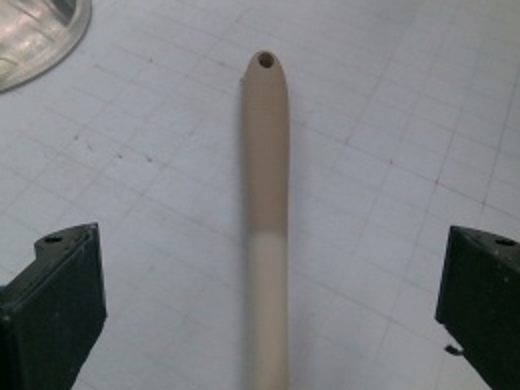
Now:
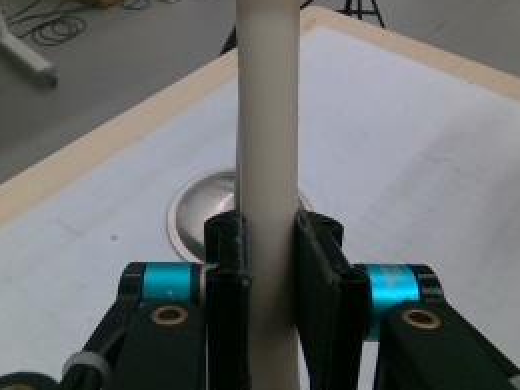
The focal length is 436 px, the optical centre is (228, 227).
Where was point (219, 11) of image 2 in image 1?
out of view
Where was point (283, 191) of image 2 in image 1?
moved
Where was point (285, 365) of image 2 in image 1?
moved
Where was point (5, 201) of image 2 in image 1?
out of view
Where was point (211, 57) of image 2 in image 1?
out of view
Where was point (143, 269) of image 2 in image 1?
on the gripper
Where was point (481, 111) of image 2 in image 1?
out of view
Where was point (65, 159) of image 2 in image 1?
out of view
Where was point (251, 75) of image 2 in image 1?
moved
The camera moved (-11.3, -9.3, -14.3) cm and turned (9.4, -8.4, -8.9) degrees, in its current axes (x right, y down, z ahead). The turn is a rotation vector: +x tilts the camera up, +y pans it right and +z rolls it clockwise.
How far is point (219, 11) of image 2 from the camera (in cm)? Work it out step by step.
Same point in image 1: out of view, so can't triangulate
Depth by eye ≈ 212.9 cm
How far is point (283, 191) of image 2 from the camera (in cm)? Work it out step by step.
Same point in image 1: it moved, so can't triangulate
Depth by eye ≈ 10.3 cm
